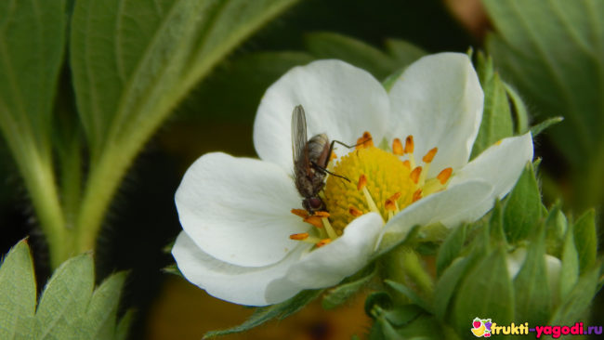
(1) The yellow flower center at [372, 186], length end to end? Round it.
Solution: 0.01 m
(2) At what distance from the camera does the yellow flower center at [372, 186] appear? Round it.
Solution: 0.07 m
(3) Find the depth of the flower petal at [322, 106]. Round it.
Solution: 0.08 m
